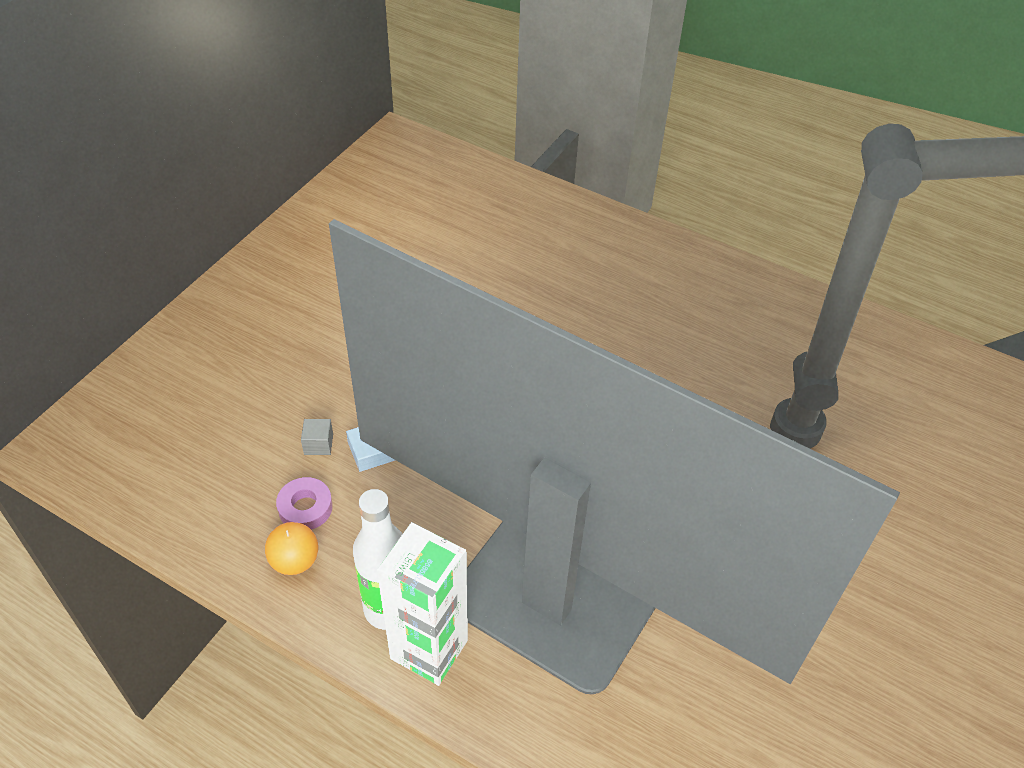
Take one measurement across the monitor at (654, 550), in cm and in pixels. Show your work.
Real span ≈ 56.3 cm
Edge pixels: (355, 406), (820, 630)
Apparent span = √((820 − 355)² + (630 − 406)²) = 516 px
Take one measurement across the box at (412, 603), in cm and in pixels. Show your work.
Real span ≈ 9.4 cm
Edge pixels: (382, 604), (466, 603)
Apparent span = √((466 − 382)² + (604 − 603)²) = 84 px
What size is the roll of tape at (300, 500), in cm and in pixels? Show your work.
Real span ≈ 7.1 cm
Edge pixels: (278, 495), (331, 508)
Apparent span = √((331 − 278)² + (508 − 495)²) = 55 px
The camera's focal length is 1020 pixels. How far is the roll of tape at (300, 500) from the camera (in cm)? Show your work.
Depth = focal length × real span / apparent span = 1020 × 7.1 / 55 = 131.7 cm
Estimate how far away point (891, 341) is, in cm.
153.0
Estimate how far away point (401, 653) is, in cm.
115.4
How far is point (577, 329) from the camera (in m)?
1.528
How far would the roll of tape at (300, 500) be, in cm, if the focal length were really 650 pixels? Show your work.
Depth = focal length × real span / apparent span = 650 × 7.1 / 55 = 83.9 cm
